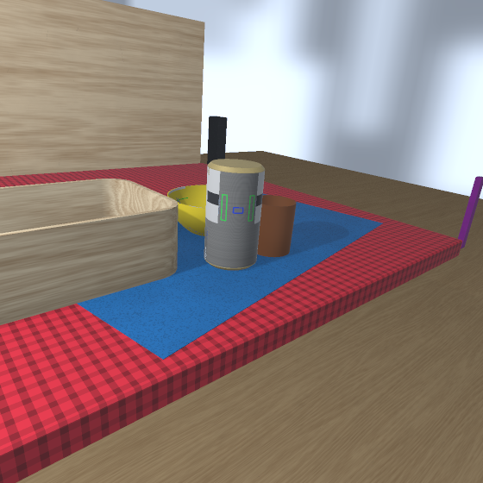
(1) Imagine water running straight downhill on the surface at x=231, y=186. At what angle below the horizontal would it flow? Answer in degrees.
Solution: 90 degrees
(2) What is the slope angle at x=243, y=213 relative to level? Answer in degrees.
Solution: 90 degrees
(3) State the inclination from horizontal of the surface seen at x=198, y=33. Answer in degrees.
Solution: 90 degrees
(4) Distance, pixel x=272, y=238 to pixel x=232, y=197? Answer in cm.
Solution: 9.8 cm
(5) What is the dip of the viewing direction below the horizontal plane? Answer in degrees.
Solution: 21 degrees
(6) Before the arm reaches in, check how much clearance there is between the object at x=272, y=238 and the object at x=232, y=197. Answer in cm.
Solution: 0.9 cm
